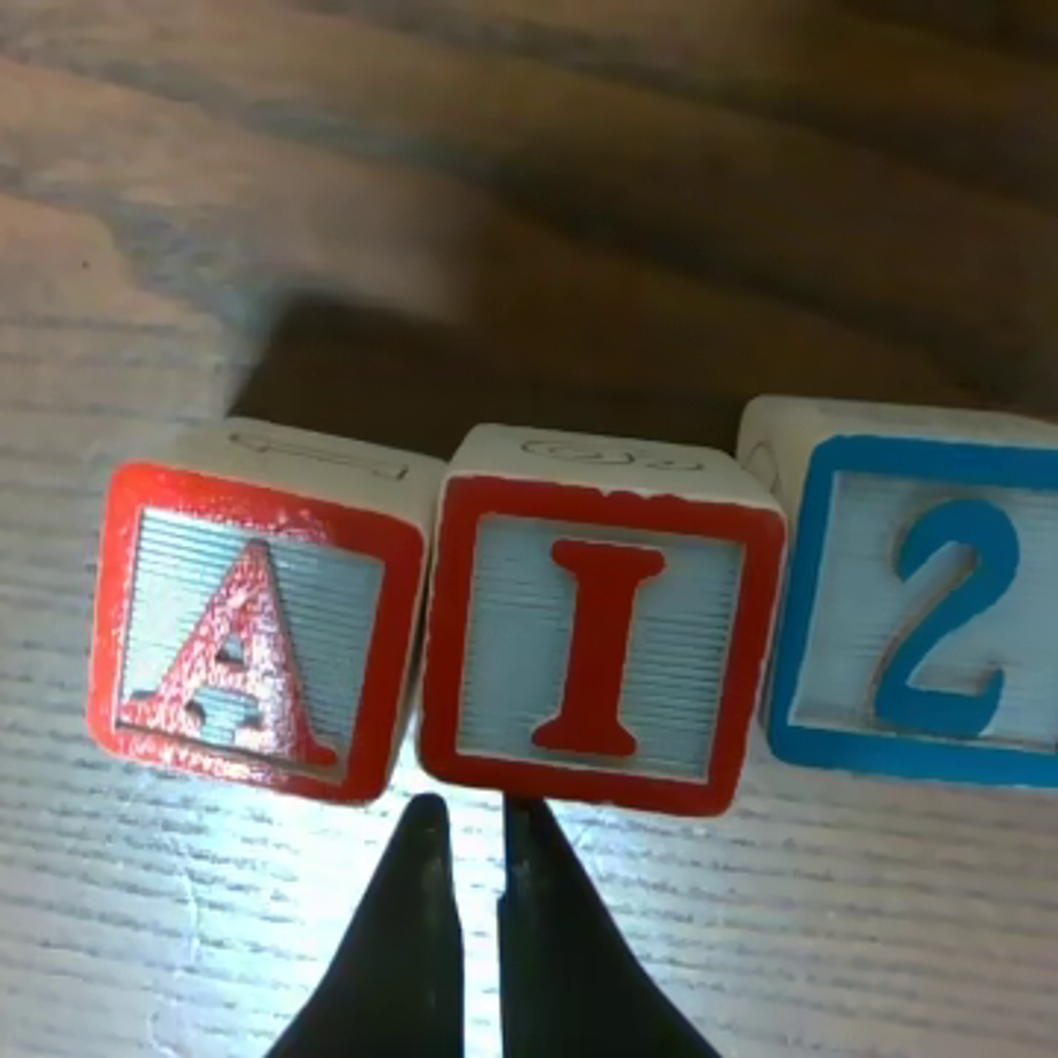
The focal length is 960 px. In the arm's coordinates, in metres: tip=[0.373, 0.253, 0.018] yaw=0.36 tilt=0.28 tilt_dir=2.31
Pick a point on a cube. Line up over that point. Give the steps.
Cube: at (265, 545)
Where the gripper would land: (470, 768)
Offset right in the image ~ -0.016 m
Offset up in the image ~ 0.035 m
Image right, in the arm's axes = (cos(yaw), sin(yaw)) = (cos(0.36), sin(0.36)) = (0.936, 0.352)
Image up, in the arm's axes = (-sin(yaw), cos(yaw)) = (-0.352, 0.936)
Move = offset right * image right + offset up * image up = -0.016 * (0.936, 0.352) + 0.035 * (-0.352, 0.936) = (-0.027, 0.027) m
Target = tip + move = (0.373, 0.253) + (-0.027, 0.027) = (0.346, 0.280) m
Distance to move = sqrt((-0.027)**2 + 0.027**2) = 0.038 m
Lined up already (within 0.02 m)? 0.038 >= 0.02, so no
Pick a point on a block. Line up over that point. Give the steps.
Block: at (983, 518)
Where the gripper would land: (470, 768)
Offset right in the image ~ 0.044 m
Offset up in the image ~ 0.038 m
Image right, in the arm's axes = (cos(yaw), sin(yaw)) = (cos(0.36), sin(0.36)) = (0.936, 0.352)
Image up, in the arm's axes = (-sin(yaw), cos(yaw)) = (-0.352, 0.936)
Move = offset right * image right + offset up * image up = 0.044 * (0.936, 0.352) + 0.038 * (-0.352, 0.936) = (0.028, 0.051) m
Target = tip + move = (0.373, 0.253) + (0.028, 0.051) = (0.401, 0.304) m
Distance to move = sqrt(0.028**2 + 0.051**2) = 0.058 m
Lined up already (within 0.02 m)? 0.058 >= 0.02, so no
